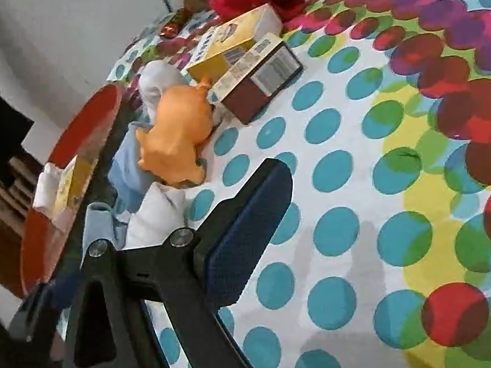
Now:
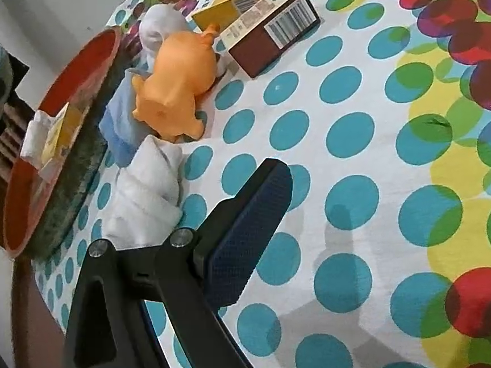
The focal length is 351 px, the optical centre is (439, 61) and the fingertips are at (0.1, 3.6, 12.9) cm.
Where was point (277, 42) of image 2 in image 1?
[264, 91]
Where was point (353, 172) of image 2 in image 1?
[337, 204]
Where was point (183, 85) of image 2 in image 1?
[183, 135]
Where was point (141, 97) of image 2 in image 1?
[145, 148]
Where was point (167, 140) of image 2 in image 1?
[171, 186]
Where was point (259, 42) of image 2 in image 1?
[248, 91]
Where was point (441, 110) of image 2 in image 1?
[411, 143]
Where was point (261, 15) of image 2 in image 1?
[248, 66]
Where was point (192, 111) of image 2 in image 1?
[193, 158]
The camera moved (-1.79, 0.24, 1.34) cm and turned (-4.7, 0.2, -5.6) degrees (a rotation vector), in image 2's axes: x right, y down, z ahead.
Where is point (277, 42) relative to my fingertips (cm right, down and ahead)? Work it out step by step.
Same point in image 1: (264, 91)
Lens distortion: too large to triangulate
Depth ≈ 20.5 cm
Right of the camera ≈ -10.2 cm
Down from the camera ≈ -1.2 cm
From the fingertips = (right, down, depth) − fingertips = (-10.2, -1.2, 20.5) − (0.1, 3.6, 12.9) = (-10.3, -4.8, 7.6) cm
If I closed now, would that point be between the fingertips? no
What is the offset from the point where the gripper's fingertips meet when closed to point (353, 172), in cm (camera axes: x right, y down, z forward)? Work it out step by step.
Same point in image 1: (337, 204)
Lens distortion: too large to triangulate
Depth ≈ 14.3 cm
Right of the camera ≈ -3.7 cm
Down from the camera ≈ 4.8 cm
From the fingertips = (right, down, depth) − fingertips = (-3.7, 4.8, 14.3) − (0.1, 3.6, 12.9) = (-3.8, 1.2, 1.4) cm
If I closed now, would that point be between the fingertips? maybe
